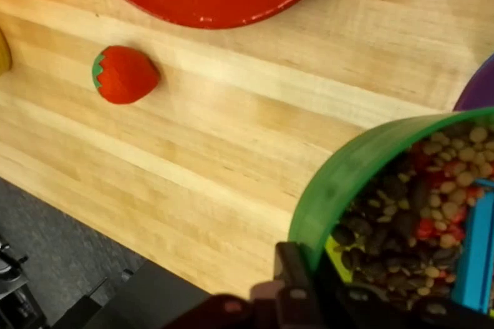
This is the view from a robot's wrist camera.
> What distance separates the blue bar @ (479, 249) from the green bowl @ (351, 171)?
62 mm
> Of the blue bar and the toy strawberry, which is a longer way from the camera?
the toy strawberry
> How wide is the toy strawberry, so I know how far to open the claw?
49 mm
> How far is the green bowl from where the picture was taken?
152 mm
